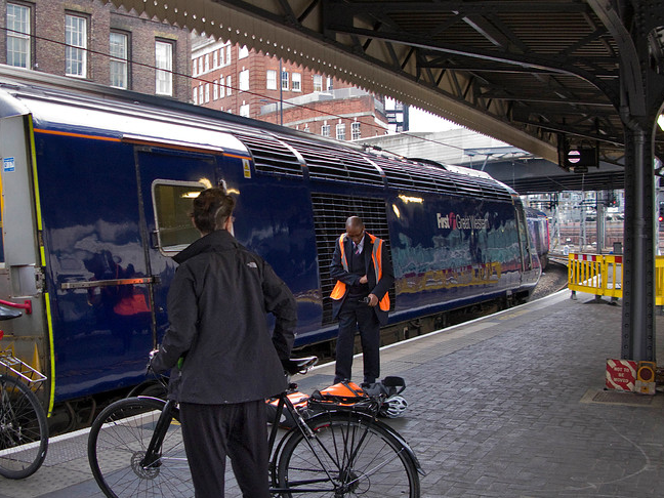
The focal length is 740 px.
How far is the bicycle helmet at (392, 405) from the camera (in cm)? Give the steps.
Edge pixels: (382, 406), (408, 406)
Physical span ≈ 23.3 cm
Apparent span = 408 - 382 = 26 px
Depth = focal length × physical span / apparent span = 740 × 23.3 / 26 = 663.2 cm
